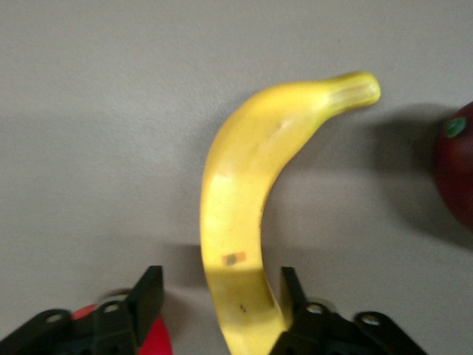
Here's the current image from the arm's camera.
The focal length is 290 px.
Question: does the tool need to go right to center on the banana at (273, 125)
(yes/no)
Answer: Yes

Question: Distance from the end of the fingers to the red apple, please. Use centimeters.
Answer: My estimate: 13.7 cm.

